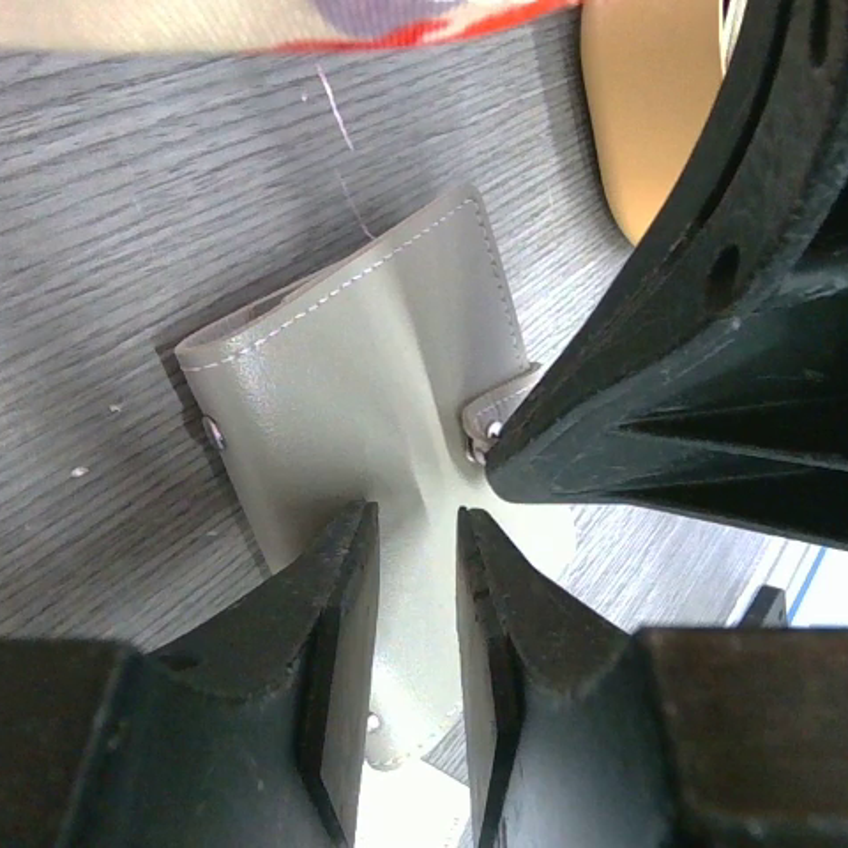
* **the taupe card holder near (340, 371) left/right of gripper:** left
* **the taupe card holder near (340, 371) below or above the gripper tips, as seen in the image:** above
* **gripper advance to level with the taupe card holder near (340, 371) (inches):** 0.6
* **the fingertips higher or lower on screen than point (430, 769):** higher
